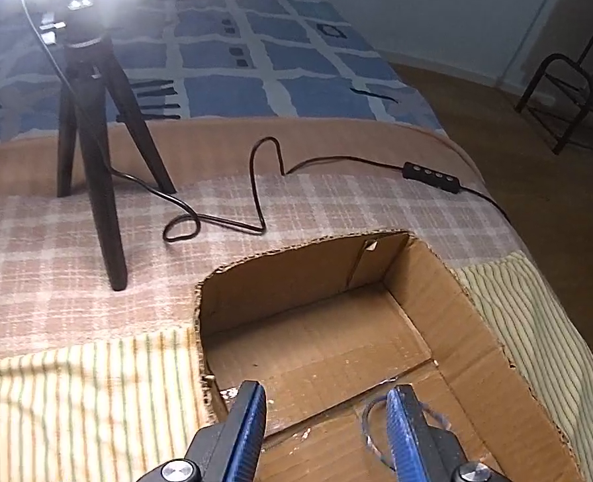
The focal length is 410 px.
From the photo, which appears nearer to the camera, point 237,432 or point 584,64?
point 237,432

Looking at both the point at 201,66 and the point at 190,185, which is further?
the point at 201,66

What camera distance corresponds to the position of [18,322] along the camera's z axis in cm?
24.3

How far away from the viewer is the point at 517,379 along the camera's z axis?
222mm

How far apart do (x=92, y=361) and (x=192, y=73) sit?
0.464 meters

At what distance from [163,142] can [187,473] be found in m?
0.384

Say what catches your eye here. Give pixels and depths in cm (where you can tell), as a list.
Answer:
- thin dark bangle (372, 422)
- tripod (105, 150): 24.9 cm
- open cardboard box (477, 327): 24.8 cm

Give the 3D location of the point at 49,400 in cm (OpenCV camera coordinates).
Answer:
(-15.9, 9.5, 21.0)

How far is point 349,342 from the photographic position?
0.917ft

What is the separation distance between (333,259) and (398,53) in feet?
5.478

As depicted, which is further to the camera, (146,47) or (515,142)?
(515,142)

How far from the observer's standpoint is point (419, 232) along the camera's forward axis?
39.1 centimetres

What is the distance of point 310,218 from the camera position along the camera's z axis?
1.210ft

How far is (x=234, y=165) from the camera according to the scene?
399 millimetres

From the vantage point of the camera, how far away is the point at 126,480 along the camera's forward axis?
0.193 metres

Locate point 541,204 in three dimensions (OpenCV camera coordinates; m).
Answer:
(0.797, -0.142, 1.170)

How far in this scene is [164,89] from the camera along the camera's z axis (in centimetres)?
51.4

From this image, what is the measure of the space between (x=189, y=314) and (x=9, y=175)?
10.01 inches
